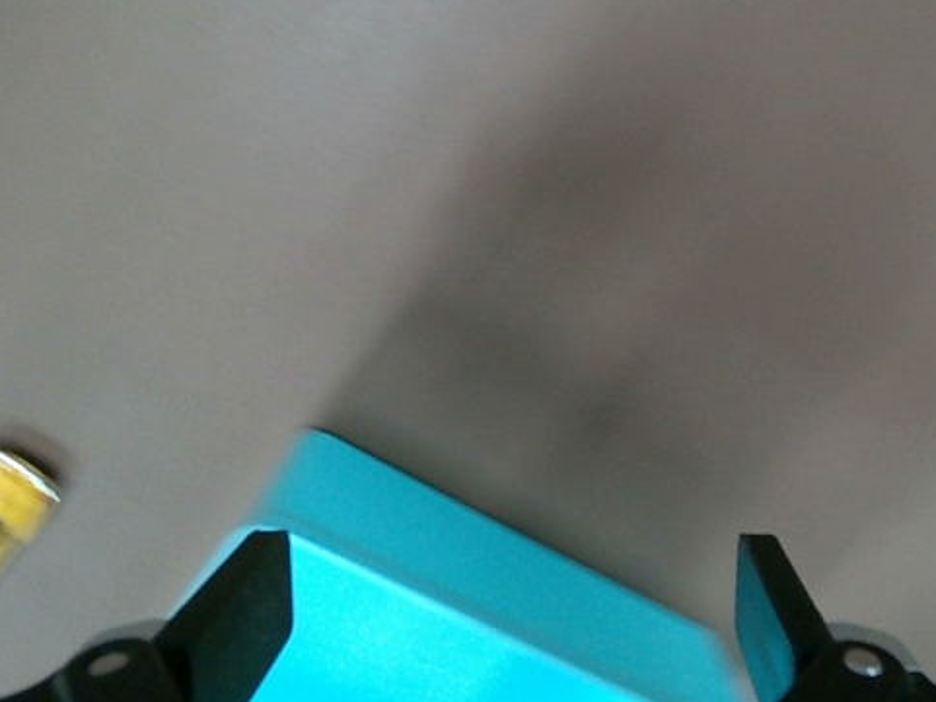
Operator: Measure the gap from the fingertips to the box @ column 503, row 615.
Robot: about 8.5 in
